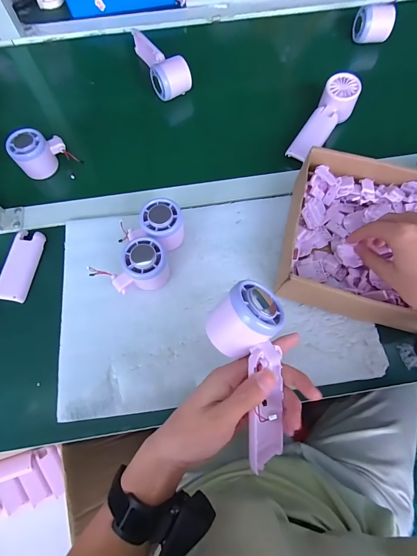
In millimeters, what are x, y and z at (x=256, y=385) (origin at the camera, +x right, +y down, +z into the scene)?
(38, 87, 248)

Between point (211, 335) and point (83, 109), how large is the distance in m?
0.809

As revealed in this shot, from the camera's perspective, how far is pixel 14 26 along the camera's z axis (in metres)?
0.603

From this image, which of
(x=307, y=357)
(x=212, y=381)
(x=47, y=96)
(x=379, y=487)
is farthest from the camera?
(x=47, y=96)

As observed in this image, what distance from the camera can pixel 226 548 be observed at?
10.84 inches

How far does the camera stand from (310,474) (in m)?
0.456

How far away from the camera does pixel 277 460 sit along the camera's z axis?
1.554ft

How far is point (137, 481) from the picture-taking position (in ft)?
0.927

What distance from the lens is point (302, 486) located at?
433 millimetres

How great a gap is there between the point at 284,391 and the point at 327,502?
0.818 ft

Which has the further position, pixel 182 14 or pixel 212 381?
pixel 182 14

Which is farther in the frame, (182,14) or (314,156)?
(182,14)

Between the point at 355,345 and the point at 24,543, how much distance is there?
0.763 metres

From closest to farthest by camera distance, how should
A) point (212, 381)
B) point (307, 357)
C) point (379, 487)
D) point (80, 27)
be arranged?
point (212, 381), point (307, 357), point (379, 487), point (80, 27)

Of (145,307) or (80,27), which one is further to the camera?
(80,27)

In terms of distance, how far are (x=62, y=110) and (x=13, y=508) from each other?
908mm

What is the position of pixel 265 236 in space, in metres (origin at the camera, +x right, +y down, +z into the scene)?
(0.082, -0.060, 0.445)

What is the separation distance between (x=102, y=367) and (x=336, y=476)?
0.407 meters

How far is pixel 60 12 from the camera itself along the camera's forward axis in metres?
0.676

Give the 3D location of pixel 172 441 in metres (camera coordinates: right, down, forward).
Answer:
(-0.032, 0.144, 0.273)

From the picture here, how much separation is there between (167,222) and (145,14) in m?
0.549

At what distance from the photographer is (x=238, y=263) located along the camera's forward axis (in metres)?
0.438

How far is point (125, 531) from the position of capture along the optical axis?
27.8 centimetres
